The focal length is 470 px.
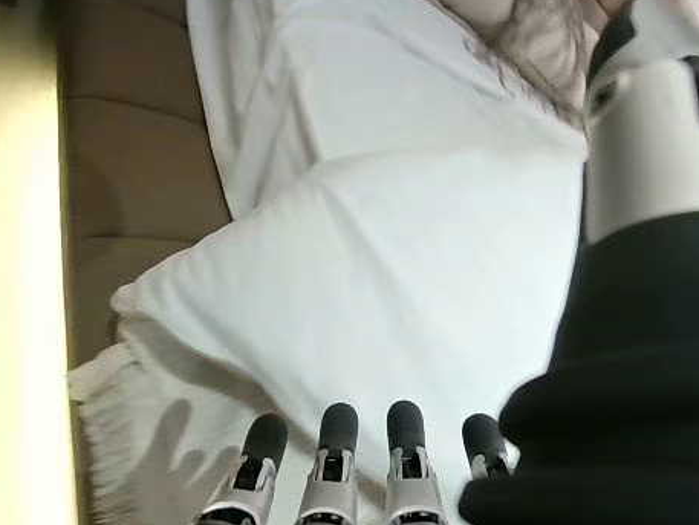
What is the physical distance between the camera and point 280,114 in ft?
1.857

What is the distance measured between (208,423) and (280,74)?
1.373 feet

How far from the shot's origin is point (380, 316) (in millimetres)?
341

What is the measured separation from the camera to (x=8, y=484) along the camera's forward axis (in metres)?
0.463

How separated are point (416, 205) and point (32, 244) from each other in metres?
0.488

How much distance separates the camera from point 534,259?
450 millimetres

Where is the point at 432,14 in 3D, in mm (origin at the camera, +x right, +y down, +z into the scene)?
(167, -497, 996)

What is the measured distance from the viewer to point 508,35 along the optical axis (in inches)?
45.36

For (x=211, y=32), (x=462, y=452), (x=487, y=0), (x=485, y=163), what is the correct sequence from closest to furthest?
(x=462, y=452)
(x=485, y=163)
(x=211, y=32)
(x=487, y=0)

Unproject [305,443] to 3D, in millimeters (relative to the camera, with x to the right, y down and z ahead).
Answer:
(-32, 129, 324)

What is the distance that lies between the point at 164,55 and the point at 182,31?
0.071 m

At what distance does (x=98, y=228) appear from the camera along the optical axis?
0.489 metres

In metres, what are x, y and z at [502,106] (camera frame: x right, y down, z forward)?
(0.306, -0.309, 0.963)

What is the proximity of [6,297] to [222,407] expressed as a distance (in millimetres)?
371

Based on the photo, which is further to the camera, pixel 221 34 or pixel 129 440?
pixel 221 34

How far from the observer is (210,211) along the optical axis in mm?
580

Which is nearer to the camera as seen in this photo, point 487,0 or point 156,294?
point 156,294

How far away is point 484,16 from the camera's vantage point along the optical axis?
1.121 metres

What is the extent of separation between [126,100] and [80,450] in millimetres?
434

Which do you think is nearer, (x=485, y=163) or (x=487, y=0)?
(x=485, y=163)

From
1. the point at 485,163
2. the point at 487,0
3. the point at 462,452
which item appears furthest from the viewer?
the point at 487,0

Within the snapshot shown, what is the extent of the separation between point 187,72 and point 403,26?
0.373 meters

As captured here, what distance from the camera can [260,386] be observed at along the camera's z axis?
13.20 inches
